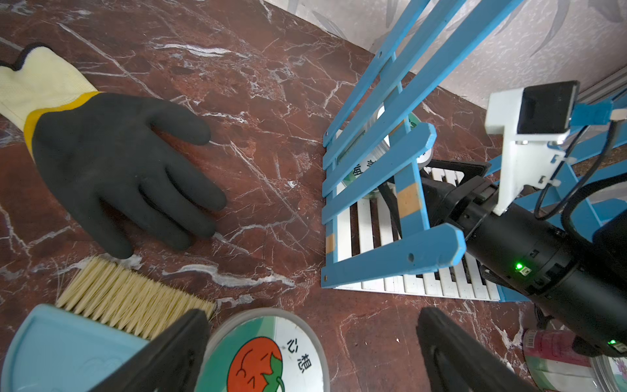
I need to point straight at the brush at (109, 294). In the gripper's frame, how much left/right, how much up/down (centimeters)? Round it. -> Move 16 centimeters left and 6 centimeters down.
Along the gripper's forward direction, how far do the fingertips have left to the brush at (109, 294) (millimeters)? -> Approx. 60 millimeters.
